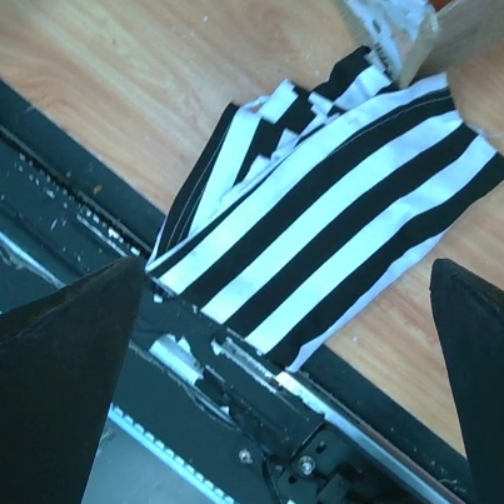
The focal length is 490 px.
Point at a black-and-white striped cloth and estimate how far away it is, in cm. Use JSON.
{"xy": [322, 191], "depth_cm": 35.8}
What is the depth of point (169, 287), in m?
0.363
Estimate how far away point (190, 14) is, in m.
0.371
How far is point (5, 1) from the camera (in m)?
0.381
